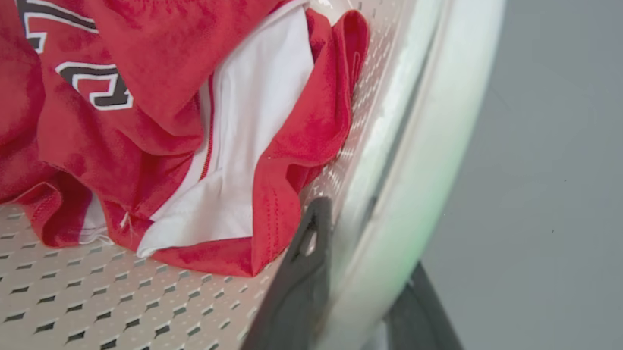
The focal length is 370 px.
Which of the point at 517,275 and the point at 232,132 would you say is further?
the point at 517,275

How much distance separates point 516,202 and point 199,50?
0.307 m

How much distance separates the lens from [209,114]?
0.223 m

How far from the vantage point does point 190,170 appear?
0.730ft

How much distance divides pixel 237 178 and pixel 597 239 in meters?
0.346

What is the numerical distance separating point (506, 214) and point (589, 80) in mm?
178

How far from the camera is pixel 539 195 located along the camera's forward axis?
34.4cm

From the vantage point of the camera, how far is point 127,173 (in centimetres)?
21.4

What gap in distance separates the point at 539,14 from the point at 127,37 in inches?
16.05

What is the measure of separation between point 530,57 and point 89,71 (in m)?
0.397

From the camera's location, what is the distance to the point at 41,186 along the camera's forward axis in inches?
8.77

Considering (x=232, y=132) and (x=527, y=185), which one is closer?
(x=232, y=132)

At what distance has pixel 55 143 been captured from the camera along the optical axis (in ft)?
0.652

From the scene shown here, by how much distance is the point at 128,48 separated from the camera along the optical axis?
195 mm

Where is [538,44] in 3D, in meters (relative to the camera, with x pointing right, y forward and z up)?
(0.243, 0.384, 0.141)

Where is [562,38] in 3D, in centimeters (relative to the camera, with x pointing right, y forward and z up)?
(27.2, 38.5, 15.0)

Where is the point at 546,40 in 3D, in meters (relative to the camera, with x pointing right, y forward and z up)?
(0.254, 0.385, 0.146)

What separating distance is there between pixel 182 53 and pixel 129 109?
0.040 meters

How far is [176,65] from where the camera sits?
0.665 ft

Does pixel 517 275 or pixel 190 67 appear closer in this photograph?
pixel 190 67

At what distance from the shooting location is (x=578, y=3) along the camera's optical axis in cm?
39.0
